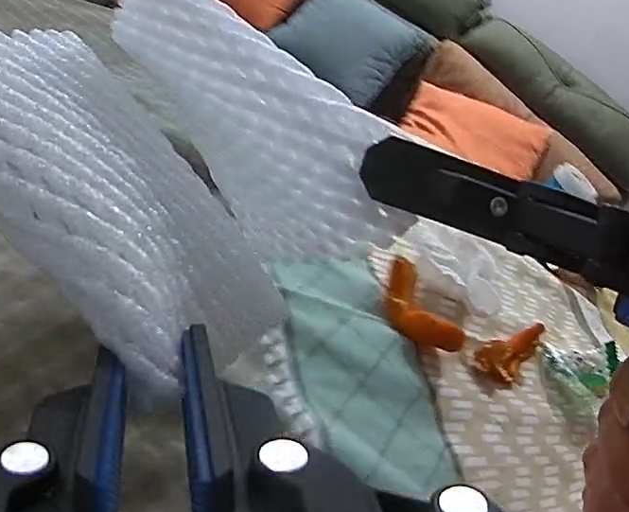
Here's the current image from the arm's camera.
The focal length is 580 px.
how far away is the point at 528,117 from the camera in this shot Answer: 1.500 m
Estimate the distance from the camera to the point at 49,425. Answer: 0.084 m
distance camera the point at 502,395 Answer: 0.319 m
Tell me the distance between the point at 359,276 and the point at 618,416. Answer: 0.166 m
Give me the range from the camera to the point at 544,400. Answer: 0.344 m
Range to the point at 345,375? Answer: 0.256 m
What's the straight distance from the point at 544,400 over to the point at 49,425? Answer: 0.328 m
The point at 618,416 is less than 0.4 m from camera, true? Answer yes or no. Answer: yes
